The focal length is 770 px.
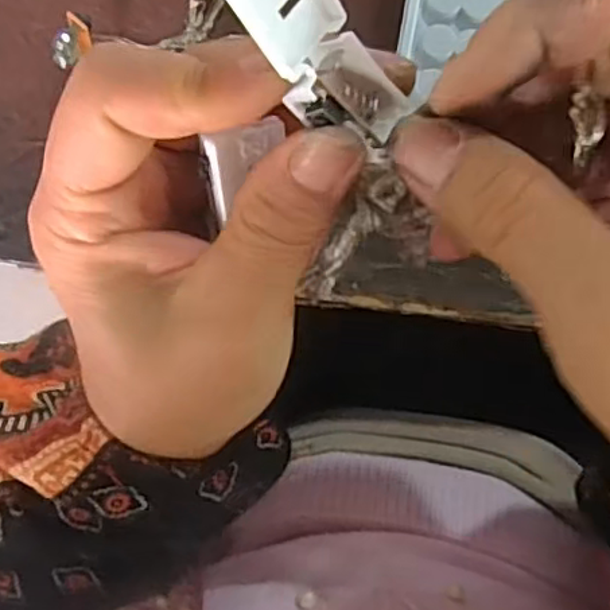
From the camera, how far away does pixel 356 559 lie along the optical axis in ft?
1.037

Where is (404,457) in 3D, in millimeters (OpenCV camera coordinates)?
(45, 68, 364)

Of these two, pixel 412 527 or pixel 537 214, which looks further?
pixel 412 527

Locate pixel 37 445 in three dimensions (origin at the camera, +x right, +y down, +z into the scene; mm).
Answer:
(-72, 37, 209)

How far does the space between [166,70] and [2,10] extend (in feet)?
0.606

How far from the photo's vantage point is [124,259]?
180 millimetres

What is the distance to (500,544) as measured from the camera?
0.328 meters

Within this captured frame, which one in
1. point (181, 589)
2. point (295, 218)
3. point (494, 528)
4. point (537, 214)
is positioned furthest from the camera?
point (494, 528)

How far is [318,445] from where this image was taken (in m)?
0.373

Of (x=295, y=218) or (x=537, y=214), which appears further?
(x=295, y=218)

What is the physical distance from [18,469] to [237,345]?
0.074 metres

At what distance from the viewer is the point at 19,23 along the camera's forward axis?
295 mm

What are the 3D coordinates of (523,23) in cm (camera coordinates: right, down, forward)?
(4.1, -5.3, 13.9)

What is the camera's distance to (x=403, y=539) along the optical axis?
1.106ft

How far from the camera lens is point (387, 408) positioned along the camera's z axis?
0.391m

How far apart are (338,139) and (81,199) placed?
5.9cm

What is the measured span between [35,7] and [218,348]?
0.196m

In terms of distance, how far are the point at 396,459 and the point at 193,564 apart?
122 mm

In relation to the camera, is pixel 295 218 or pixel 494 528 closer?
pixel 295 218

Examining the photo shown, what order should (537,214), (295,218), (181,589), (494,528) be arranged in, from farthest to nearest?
(494,528), (181,589), (295,218), (537,214)

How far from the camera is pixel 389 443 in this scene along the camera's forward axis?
370 mm

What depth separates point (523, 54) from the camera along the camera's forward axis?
142 millimetres

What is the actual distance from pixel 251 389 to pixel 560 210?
8.7 cm
